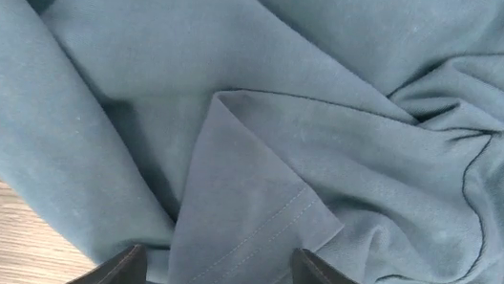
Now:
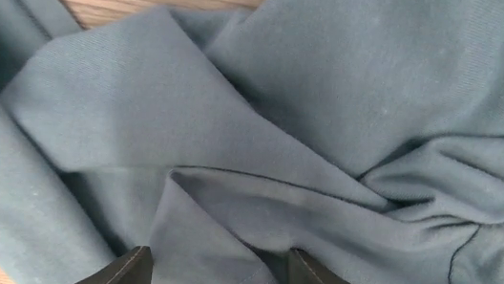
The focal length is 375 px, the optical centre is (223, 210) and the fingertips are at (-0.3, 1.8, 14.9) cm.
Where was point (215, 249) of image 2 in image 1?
[259, 171]
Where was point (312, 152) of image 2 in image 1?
[348, 71]
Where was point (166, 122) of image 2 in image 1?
[211, 47]
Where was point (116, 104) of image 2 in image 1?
[167, 25]
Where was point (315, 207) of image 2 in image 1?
[352, 124]
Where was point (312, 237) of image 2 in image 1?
[348, 154]
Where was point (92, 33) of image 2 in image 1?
out of view
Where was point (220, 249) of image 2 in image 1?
[265, 171]
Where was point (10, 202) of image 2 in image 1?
[51, 128]
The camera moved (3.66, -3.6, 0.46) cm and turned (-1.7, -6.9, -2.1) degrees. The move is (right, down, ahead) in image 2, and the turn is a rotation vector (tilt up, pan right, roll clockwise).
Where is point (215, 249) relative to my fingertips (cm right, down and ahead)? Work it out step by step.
Match in image 1: (259, 171)
Lens distortion: small
Without the rotation = (259, 171) rotated by (1.7, 6.9, 2.1) degrees = (307, 161)
Disparity in x = 307 - 215 = 92 px
Pixels from centre = 307 - 223 = 84 px
Depth = (focal length * move right - pixels from centre * move ahead) / disparity = (375 * 3.66 - 84 * 0.46) / 92 = (1372.5 - 38.64) / 92 = 1333.86 / 92 = 14.5 cm
Right of the camera = (x - centre x) * depth / focal length = (215 - 223) * 14.5 / 375 = -0.3 cm
Down from the camera = (y - centre y) * depth / focal length = (249 - 210) * 14.5 / 375 = 1.5 cm
Offset = (right, down, depth) - fingertips = (-0.3, 1.5, 14.5) - (-0.3, 1.8, 14.9) = (0.0, -0.3, -0.4) cm
Between the fingers? yes
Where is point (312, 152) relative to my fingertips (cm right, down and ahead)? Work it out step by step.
Match in image 1: (348, 71)
Lens distortion: small
Without the rotation = (348, 71) rotated by (1.7, 6.9, 2.1) degrees = (408, 57)
Disparity in x = 408 - 312 = 96 px
Pixels from centre = 408 - 223 = 185 px
Depth = (focal length * move right - pixels from centre * move ahead) / disparity = (375 * 3.66 - 185 * 0.46) / 96 = (1372.5 - 85.1) / 96 = 1287.4 / 96 = 13.4 cm
Right of the camera = (x - centre x) * depth / focal length = (312 - 223) * 13.4 / 375 = 3.2 cm
Down from the camera = (y - centre y) * depth / focal length = (152 - 210) * 13.4 / 375 = -2.1 cm
Offset = (right, down, depth) - fingertips = (3.2, -2.1, 13.4) - (-0.3, 1.8, 14.9) = (3.5, -3.9, -1.5) cm
Between the fingers? no
